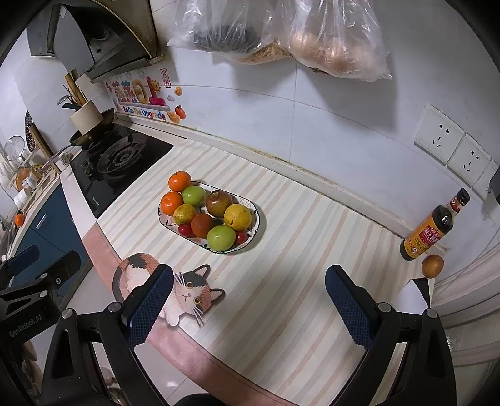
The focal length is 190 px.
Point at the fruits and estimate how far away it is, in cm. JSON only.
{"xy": [218, 203], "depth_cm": 43.4}
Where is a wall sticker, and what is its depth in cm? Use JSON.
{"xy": [144, 100], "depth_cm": 68.1}
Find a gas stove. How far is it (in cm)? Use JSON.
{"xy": [120, 159], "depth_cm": 64.9}
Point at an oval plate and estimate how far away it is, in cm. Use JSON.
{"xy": [252, 232], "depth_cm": 43.2}
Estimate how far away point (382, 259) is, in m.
0.39
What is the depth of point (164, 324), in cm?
33.8
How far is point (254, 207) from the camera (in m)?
0.46
